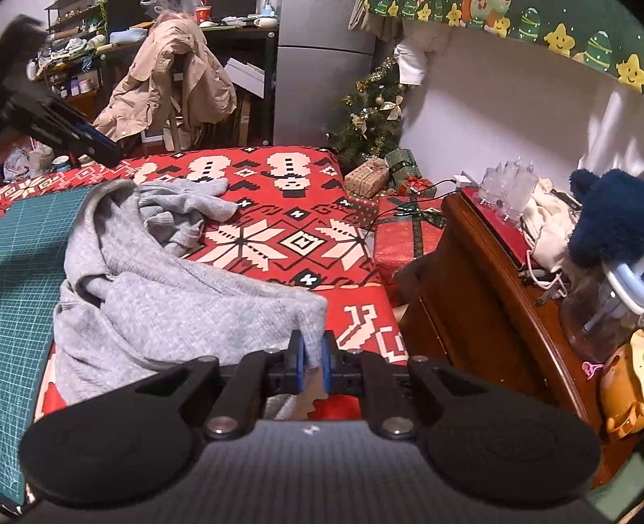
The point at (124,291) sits 6.6in from the camera.
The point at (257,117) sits 60.4in from the camera.
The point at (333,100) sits 56.1in from the camera.
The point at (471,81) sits 29.3in from the camera.
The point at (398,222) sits 33.0in from the camera.
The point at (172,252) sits 10.7in from the camera.
